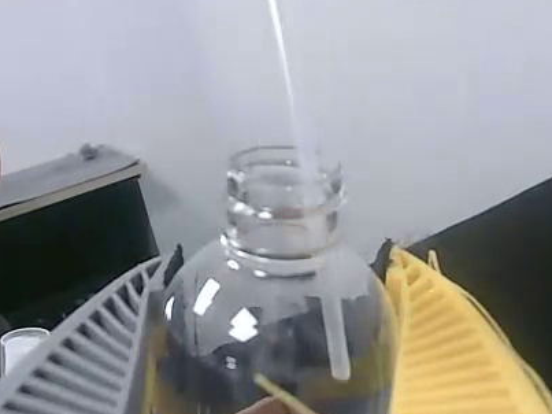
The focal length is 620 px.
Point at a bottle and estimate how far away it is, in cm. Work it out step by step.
Position in the image: (274, 339)
Endpoints: (157, 315), (393, 324)
Size in pixels = √((393 - 157)² + (324 - 315)²) = 236 px
Real size ≈ 4.2 cm
Depth = focal length · real size / size in pixels = 620 · 4.2 / 236 = 11.0 cm
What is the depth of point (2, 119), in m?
1.45
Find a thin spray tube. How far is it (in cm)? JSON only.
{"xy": [332, 332], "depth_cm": 10.6}
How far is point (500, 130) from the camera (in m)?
0.83
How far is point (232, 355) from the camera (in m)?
0.11
